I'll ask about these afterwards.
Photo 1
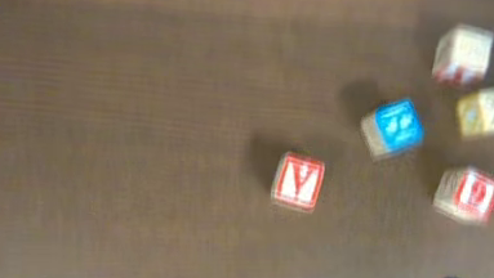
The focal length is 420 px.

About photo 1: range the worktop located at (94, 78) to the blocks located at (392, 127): 0.233 meters
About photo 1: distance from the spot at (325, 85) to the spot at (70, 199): 0.220 meters
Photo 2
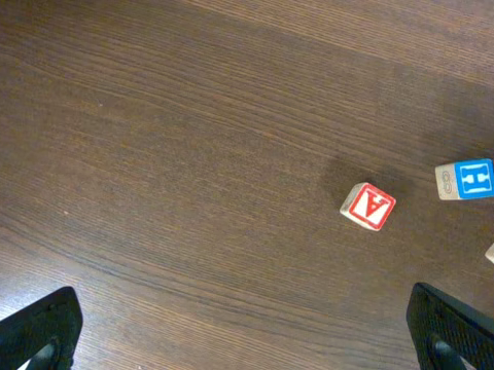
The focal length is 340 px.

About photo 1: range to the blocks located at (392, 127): 0.310 meters
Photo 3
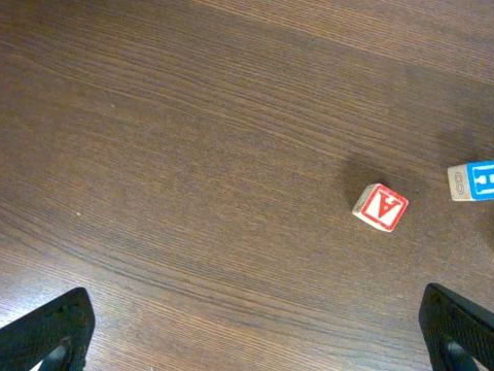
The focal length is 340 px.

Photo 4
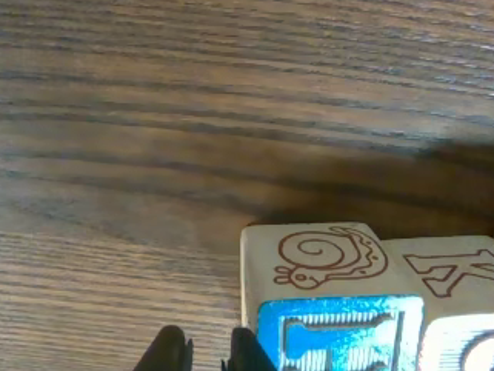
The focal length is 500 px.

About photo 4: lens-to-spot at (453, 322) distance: 0.093 meters
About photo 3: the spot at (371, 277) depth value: 0.294 meters
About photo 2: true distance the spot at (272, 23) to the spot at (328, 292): 0.256 meters
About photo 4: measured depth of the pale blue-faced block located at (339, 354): 0.092 meters
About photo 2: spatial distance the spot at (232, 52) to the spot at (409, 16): 0.170 meters
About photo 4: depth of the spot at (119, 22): 0.097 meters
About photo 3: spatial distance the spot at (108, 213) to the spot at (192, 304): 0.116 meters
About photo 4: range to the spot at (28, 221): 0.110 meters
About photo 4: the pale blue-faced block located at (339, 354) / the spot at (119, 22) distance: 0.076 meters
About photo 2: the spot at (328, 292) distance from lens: 0.298 meters
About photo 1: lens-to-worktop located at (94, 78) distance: 0.335 meters
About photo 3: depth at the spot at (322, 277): 0.297 meters
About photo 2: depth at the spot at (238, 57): 0.318 meters
